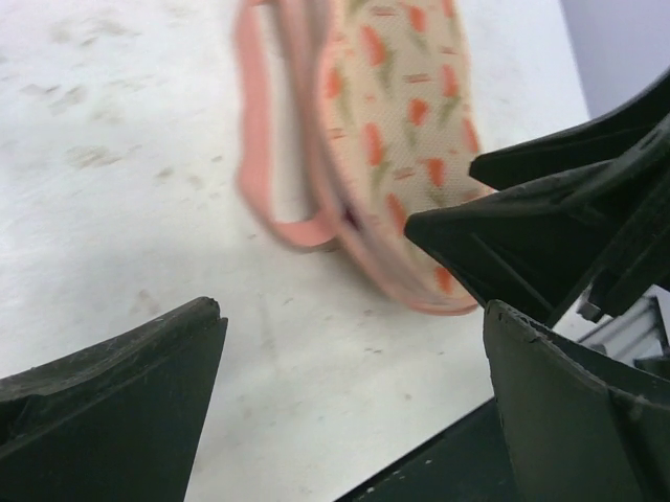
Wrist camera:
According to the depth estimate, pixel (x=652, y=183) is 14 centimetres from the camera.
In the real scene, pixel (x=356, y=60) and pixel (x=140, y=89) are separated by 13 centimetres, point to point.
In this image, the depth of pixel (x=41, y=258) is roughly 22 centimetres.
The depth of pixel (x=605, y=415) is 7 centimetres.
